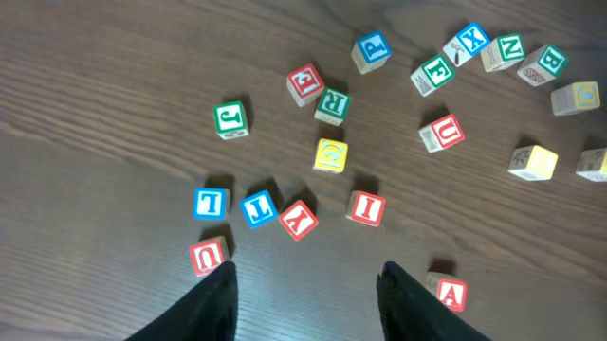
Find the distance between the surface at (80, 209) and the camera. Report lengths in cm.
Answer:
32.7 cm
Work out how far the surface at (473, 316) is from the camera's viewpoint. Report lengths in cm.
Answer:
34.6 cm
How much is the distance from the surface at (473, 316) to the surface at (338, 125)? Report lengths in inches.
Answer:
10.5 in
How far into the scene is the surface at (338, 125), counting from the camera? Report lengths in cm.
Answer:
35.0 cm
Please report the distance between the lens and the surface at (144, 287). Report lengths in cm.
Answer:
32.5 cm
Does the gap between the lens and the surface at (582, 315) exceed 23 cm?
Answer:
Yes
